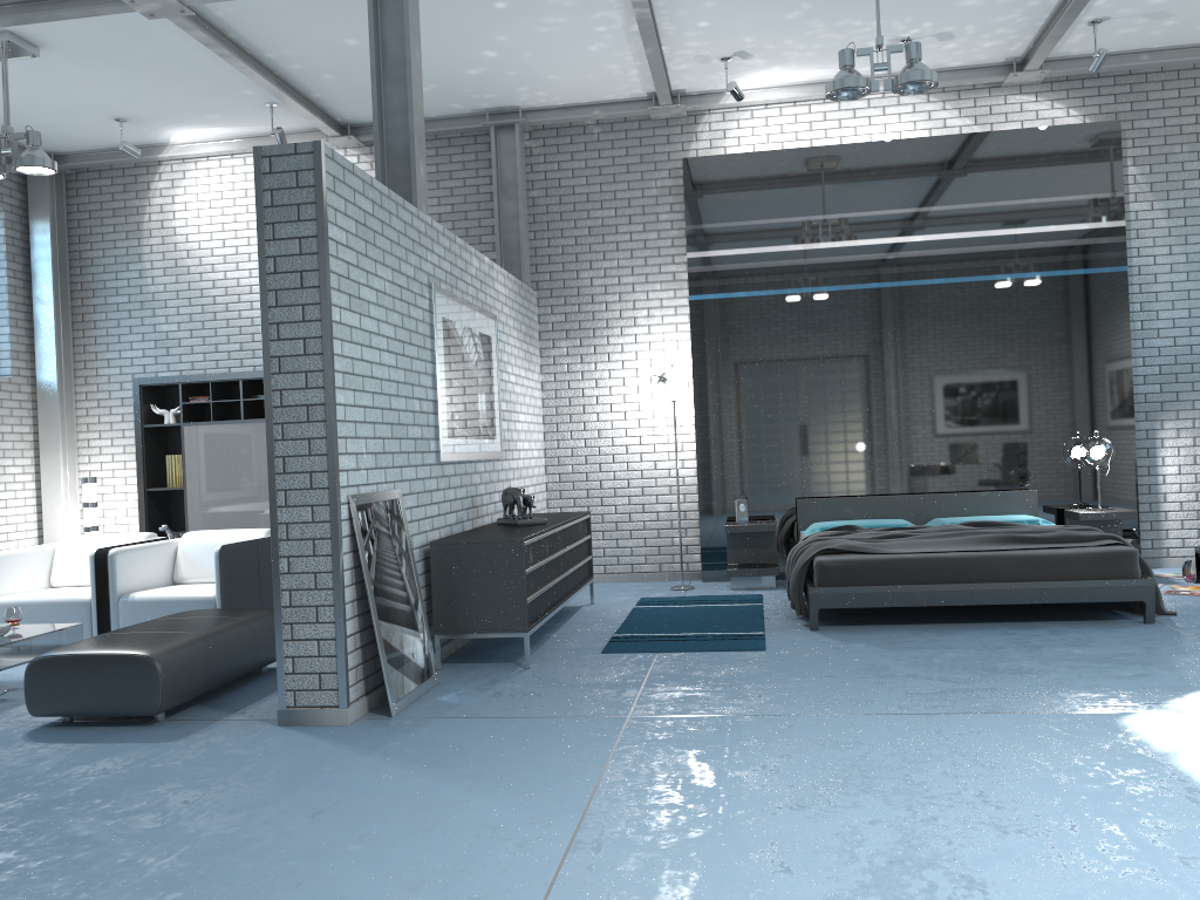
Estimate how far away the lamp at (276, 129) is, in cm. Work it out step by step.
Edge pixels: (270, 101), (279, 145)
Real size ≈ 35.4 cm
Size in the image = √((279 − 270)² + (145 − 101)²) = 45 px
Focal length ≈ 1040 px
Distance = focal length × real size ÷ size in the image = 1040 × 35.4 ÷ 45 = 818.1 cm
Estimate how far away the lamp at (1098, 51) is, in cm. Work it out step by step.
Edge pixels: (1095, 18), (1095, 73)
Real size ≈ 39.3 cm
Size in the image = 73 − 18 = 55 px
Distance = focal length × real size ÷ size in the image = 1040 × 39.3 ÷ 55 = 743.1 cm
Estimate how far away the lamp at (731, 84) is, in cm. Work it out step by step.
Edge pixels: (723, 56), (738, 102)
Real size ≈ 36.1 cm
Size in the image = √((738 − 723)² + (102 − 56)²) = 48 px
Distance = focal length × real size ÷ size in the image = 1040 × 36.1 ÷ 48 = 782.2 cm
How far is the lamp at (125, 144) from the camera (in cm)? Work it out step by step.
Edge pixels: (115, 117), (133, 157)
Real size ≈ 35.8 cm
Size in the image = √((133 − 115)² + (157 − 117)²) = 44 px
Distance = focal length × real size ÷ size in the image = 1040 × 35.8 ÷ 44 = 846.2 cm
